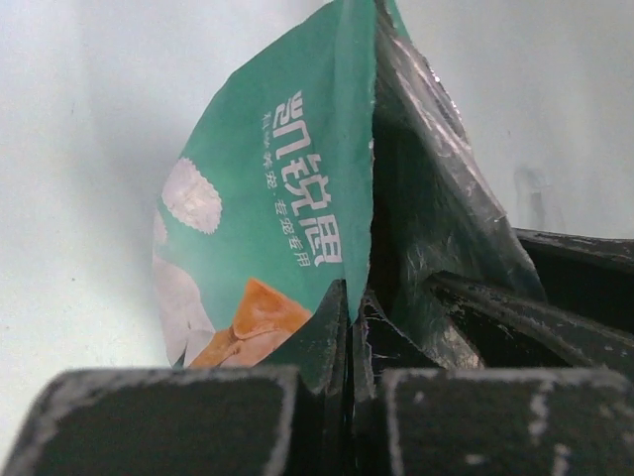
- ok so the spot at pixel [447, 246] and the spot at pixel [215, 30], which one is further away from the camera in this shot
- the spot at pixel [215, 30]
- Which has the larger depth value, the spot at pixel [455, 35] or the spot at pixel [627, 397]?
- the spot at pixel [455, 35]
- The spot at pixel [477, 139] — depth? No need to be exact.
- about 48 cm
- distance from camera to the spot at pixel [599, 235]? No need to be exact.
- about 49 cm
- Along the viewing direction, how far away is the spot at pixel [4, 127]? No need to be exact.
- about 44 cm
